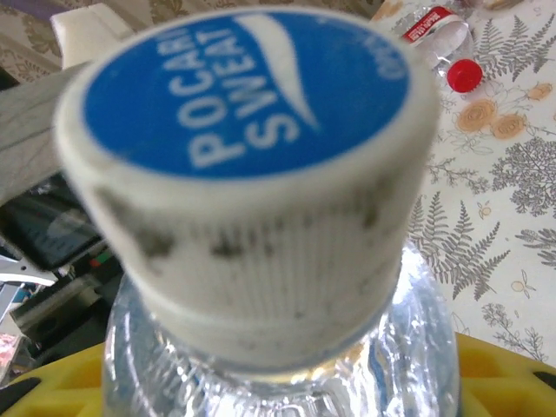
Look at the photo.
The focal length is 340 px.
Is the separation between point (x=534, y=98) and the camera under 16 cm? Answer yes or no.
No
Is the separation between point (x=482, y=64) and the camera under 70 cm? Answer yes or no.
Yes
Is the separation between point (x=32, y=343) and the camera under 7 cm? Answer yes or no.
No
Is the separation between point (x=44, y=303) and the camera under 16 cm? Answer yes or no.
Yes
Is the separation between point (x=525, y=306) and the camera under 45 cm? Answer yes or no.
Yes
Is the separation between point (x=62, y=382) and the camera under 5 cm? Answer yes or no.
No
